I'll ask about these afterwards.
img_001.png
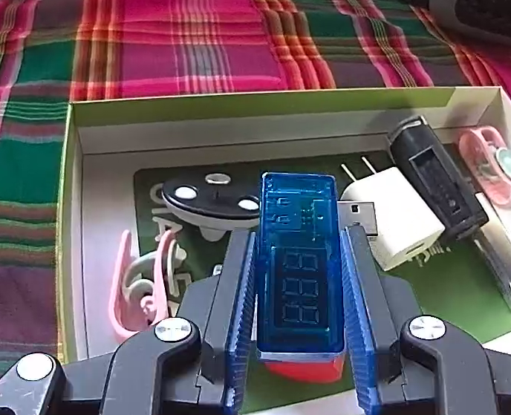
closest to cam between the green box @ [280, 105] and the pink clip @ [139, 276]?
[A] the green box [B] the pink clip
B
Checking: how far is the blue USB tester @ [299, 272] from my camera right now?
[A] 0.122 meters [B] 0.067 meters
A
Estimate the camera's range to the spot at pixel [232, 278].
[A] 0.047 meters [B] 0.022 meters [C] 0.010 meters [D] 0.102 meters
D
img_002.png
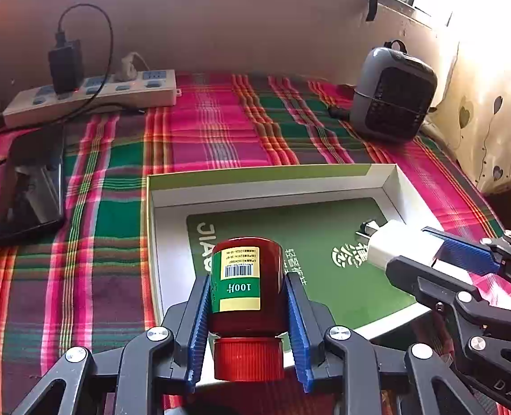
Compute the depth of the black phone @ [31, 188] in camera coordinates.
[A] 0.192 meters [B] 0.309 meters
A
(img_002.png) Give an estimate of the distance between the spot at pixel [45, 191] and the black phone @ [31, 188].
0.019 meters
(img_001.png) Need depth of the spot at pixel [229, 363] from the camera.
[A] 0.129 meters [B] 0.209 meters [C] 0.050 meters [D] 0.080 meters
D
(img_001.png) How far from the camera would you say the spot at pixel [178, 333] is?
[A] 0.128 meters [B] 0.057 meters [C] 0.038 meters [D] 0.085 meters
D
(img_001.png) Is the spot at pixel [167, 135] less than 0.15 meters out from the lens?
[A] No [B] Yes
A
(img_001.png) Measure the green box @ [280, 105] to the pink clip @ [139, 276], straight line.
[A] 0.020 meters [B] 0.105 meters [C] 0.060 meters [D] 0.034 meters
B
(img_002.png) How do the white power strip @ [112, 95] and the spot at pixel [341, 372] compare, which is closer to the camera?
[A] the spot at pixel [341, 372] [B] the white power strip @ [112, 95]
A
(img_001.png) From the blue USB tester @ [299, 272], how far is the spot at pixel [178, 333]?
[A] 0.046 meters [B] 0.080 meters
A
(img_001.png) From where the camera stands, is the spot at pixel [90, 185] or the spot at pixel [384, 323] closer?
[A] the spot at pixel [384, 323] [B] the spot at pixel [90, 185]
A
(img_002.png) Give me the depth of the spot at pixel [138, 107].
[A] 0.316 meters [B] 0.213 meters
A
